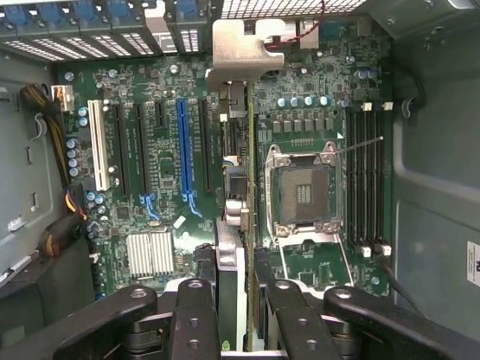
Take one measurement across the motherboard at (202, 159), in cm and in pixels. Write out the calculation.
Actual size ≈ 31.7 cm
Edge pixels: (68, 161), (390, 158)
Size in pixels = sqrt((390 - 68)^2 + (161 - 158)^2) = 322 px
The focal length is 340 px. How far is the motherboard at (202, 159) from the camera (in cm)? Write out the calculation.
Depth = focal length * actual size / size in pixels = 340 * 31.7 / 322 = 33.5 cm
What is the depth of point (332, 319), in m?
0.099
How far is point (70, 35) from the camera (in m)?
0.223
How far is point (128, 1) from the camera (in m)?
0.210
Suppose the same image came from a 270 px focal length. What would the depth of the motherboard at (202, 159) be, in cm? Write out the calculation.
Depth = focal length * actual size / size in pixels = 270 * 31.7 / 322 = 26.6 cm
